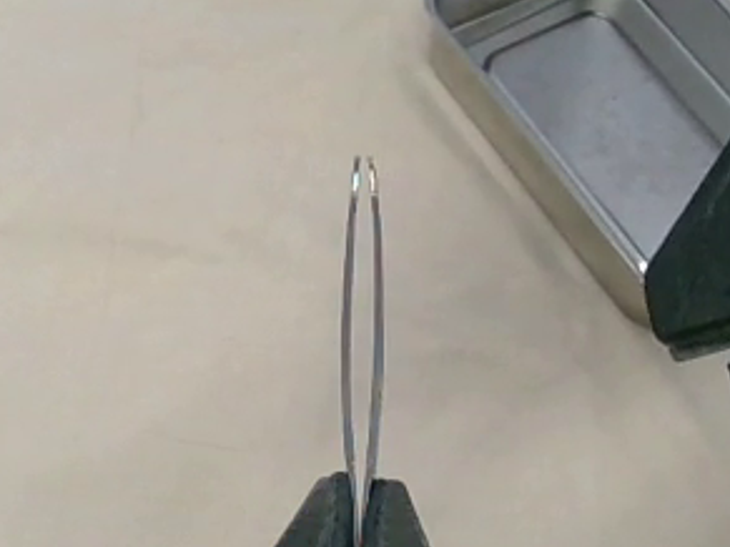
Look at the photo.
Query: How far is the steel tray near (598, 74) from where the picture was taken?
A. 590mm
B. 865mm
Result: A
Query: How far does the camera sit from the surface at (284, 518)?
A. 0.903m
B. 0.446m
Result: B
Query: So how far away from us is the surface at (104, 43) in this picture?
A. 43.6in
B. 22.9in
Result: B
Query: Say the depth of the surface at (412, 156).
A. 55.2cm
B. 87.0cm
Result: A
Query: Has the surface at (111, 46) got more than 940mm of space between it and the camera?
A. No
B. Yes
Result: A
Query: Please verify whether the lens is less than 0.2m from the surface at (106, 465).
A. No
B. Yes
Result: A
